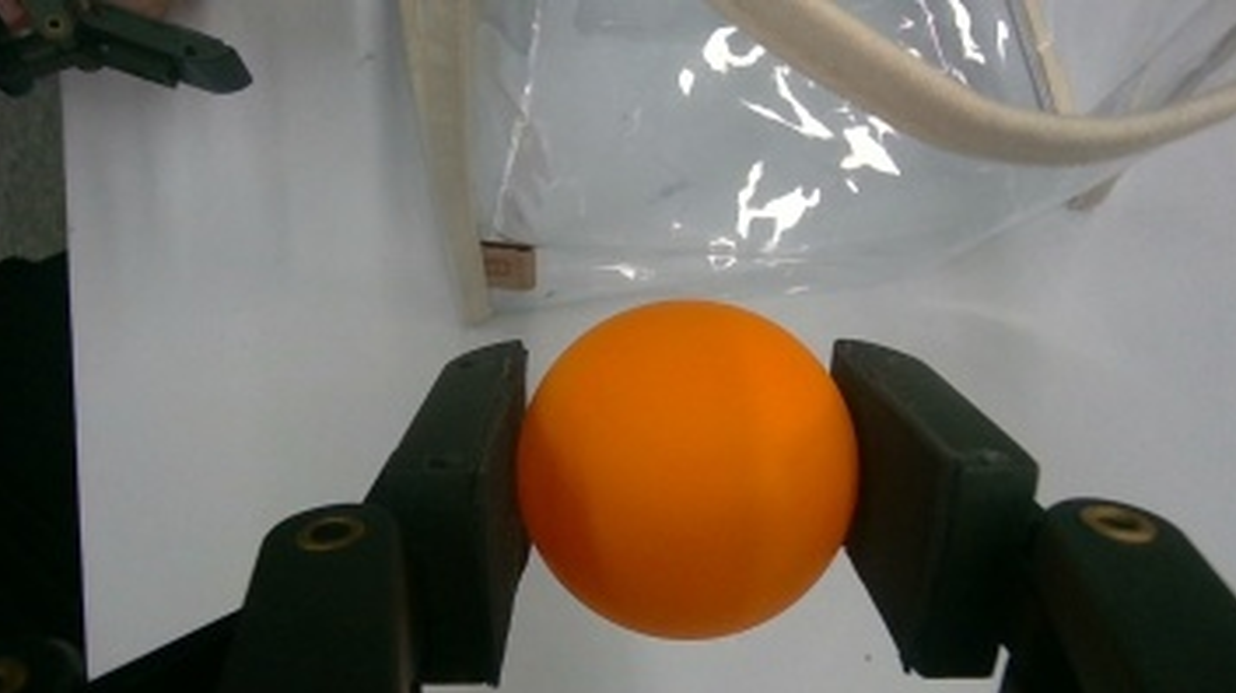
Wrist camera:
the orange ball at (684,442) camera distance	87 mm
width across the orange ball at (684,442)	41 mm
